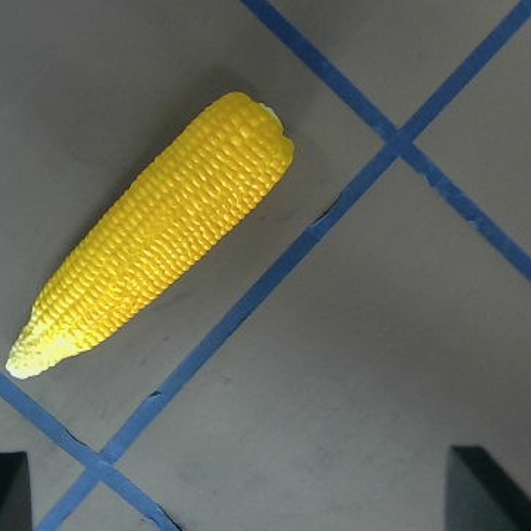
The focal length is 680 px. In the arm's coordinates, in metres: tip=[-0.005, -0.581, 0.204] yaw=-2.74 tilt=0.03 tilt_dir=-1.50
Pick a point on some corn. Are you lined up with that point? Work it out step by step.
Corn: at (231, 155)
Spot straight below the gripper: (199, 294)
Gap right in the image ~ 0.014 m
Gap up in the image ~ 0.074 m
Image right, in the arm's axes = (cos(yaw), sin(yaw)) = (cos(-2.74), sin(-2.74)) = (-0.920, -0.391)
Image up, in the arm's axes = (-sin(yaw), cos(yaw)) = (0.391, -0.920)
Move = gap right * image right + gap up * image up = 0.014 * (-0.920, -0.391) + 0.074 * (0.391, -0.920) = (0.016, -0.074) m
New position = tip + move = (-0.005, -0.581) + (0.016, -0.074) = (0.011, -0.655) m
Length of the move = sqrt(0.016**2 + (-0.074)**2) = 0.076 m
Lined up (within 0.02 m)? 0.076 >= 0.02, so no
